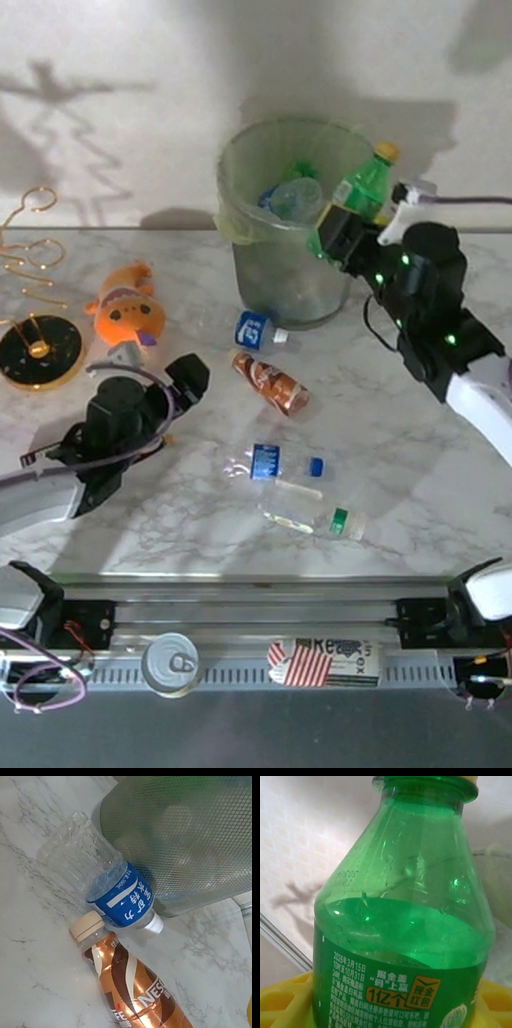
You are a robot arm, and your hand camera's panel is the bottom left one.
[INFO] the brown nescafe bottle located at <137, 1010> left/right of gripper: right
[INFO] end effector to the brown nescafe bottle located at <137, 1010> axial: 0.096 meters
